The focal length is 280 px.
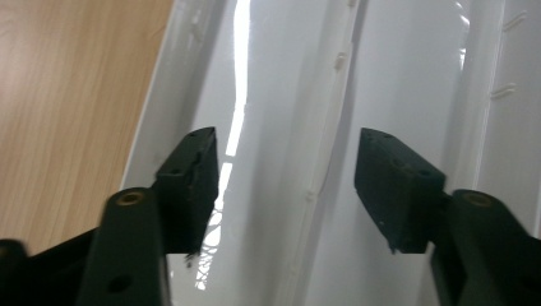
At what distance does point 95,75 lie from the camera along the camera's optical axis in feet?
0.933

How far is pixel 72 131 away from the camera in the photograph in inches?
10.94

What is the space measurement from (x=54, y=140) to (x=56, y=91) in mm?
53

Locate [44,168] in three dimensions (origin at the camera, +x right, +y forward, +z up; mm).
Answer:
(-226, 274, -16)

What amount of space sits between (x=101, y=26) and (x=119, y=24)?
20 mm

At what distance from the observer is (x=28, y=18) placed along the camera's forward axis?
0.298m

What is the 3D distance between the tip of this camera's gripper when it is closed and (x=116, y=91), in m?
0.246

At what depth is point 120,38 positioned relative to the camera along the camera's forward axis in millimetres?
288

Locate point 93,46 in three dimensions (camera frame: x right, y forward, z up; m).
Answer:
(-0.186, 0.289, 0.113)

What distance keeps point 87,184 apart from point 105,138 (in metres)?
0.048

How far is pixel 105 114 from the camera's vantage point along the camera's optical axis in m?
0.278

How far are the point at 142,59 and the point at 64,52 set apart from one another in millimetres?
87

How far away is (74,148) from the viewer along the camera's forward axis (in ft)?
0.903

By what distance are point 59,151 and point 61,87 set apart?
0.067m

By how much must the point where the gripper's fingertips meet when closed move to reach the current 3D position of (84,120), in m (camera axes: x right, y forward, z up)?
(-0.198, 0.167, 0.035)

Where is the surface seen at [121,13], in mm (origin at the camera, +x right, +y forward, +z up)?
(-158, 292, 149)

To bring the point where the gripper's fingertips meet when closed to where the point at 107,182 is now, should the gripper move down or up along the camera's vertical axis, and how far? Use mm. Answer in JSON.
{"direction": "down", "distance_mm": 27}

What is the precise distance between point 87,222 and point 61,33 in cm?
20.2

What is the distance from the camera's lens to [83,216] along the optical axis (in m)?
0.265

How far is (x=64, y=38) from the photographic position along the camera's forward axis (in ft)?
0.960

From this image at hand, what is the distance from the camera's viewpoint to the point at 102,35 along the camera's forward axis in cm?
29.0
